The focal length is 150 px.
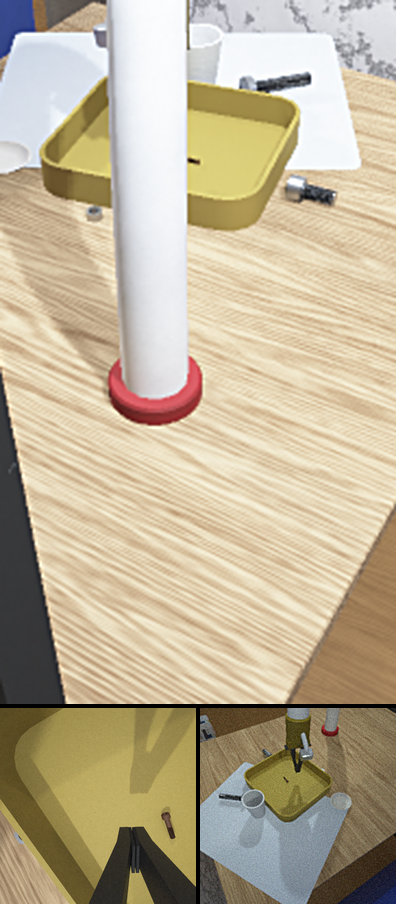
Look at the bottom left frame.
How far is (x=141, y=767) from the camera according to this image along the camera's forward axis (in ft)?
0.480

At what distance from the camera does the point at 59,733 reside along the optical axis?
150mm

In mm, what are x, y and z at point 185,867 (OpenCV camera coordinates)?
(108, 76, 165)

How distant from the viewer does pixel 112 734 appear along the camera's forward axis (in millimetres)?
143

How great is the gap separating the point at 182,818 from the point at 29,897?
8.47 inches

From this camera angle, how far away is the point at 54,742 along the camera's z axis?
152 mm

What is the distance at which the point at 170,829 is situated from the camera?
0.150m

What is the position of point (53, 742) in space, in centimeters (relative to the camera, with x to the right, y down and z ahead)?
(-4.3, -6.4, 15.2)

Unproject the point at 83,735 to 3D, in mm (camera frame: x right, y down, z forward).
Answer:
(-13, -69, 147)

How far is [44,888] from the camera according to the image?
0.196 metres

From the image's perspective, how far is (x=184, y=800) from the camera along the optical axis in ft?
0.486

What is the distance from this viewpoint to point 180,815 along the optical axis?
152mm

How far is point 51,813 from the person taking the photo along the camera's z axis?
16.9 centimetres
